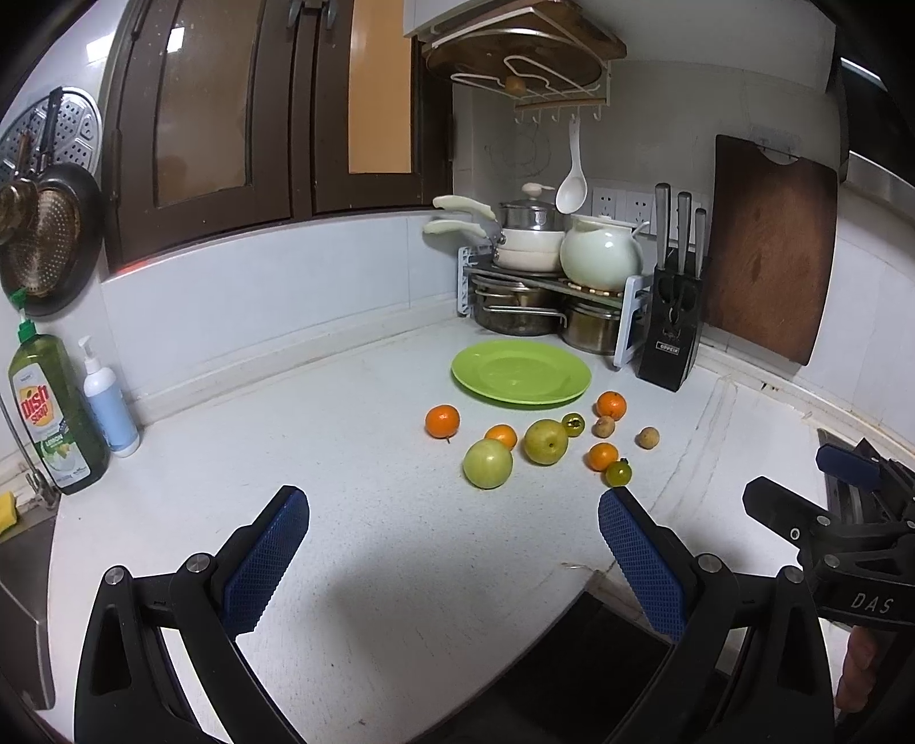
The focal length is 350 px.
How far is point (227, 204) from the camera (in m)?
0.460
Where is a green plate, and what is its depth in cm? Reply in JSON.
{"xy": [509, 370], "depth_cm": 57.1}
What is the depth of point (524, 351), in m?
0.623
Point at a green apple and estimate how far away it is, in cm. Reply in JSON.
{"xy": [544, 440], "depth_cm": 35.7}
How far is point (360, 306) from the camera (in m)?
0.664
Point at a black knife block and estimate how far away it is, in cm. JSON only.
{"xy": [675, 321], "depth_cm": 48.2}
